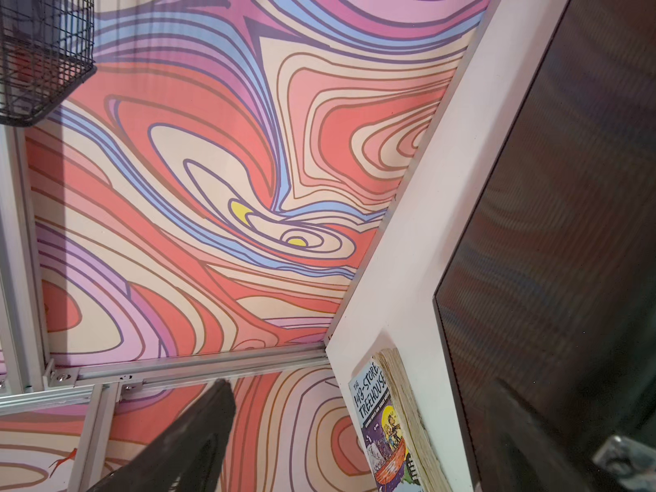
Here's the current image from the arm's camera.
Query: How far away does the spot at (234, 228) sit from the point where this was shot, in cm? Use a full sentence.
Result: Measured from the camera, the spot at (234, 228) is 43.0 cm away.
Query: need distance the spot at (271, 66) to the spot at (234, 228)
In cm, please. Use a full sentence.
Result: The spot at (271, 66) and the spot at (234, 228) are 21.4 cm apart.
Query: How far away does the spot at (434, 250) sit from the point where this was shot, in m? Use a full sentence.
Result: The camera sees the spot at (434, 250) at a depth of 0.376 m.
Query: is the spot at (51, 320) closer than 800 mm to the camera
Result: Yes
